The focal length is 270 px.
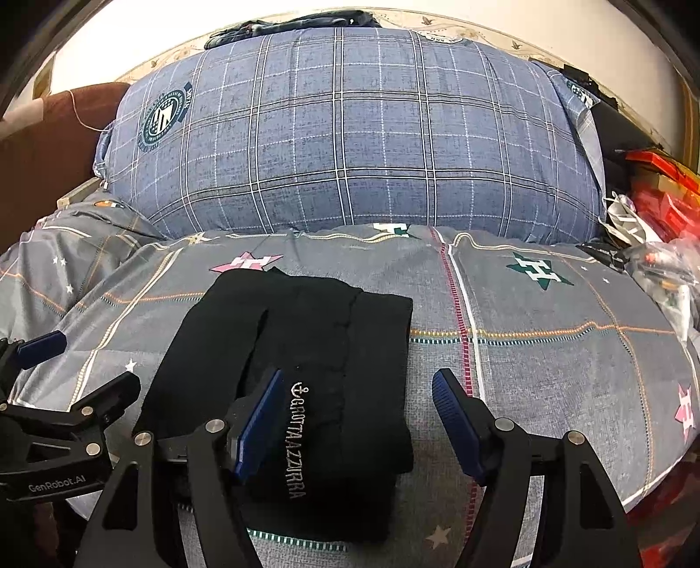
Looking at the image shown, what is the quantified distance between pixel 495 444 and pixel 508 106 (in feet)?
1.927

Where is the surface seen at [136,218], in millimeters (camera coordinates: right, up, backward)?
(-466, 177, -409)

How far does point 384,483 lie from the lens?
0.109m

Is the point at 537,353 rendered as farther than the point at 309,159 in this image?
No

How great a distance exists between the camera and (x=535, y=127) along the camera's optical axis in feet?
1.234

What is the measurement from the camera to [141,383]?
0.576 ft

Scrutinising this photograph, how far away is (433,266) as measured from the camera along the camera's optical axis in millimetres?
314

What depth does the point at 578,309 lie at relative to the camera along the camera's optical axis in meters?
0.245

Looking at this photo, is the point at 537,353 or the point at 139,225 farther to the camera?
the point at 139,225

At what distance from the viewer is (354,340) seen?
15.9cm

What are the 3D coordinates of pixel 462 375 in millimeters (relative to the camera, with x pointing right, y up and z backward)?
(83, -58, -193)

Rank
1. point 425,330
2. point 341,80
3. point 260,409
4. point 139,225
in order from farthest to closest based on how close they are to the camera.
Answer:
point 139,225 > point 341,80 > point 425,330 > point 260,409

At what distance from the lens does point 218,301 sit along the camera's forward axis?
177 mm

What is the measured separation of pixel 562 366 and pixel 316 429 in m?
0.221

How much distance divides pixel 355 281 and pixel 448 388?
0.203 m

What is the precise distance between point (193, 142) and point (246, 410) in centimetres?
53.8

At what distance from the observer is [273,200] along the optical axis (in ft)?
1.437
